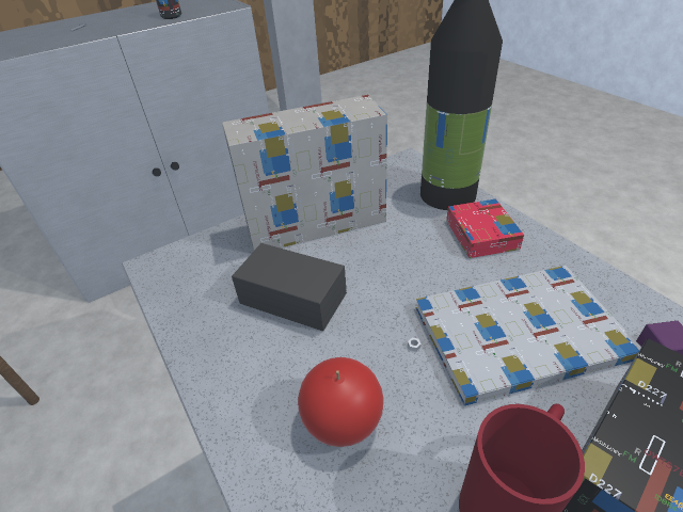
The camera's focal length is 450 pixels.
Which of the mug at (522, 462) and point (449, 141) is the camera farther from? Point (449, 141)
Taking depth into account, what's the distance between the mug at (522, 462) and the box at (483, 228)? About 12.6 in
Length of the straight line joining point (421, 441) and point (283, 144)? About 14.3 in
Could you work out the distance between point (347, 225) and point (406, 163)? About 8.4 in
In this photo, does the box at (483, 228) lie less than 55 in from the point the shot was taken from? Yes
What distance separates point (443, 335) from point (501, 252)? About 7.1 in
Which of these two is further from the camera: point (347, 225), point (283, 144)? Point (347, 225)
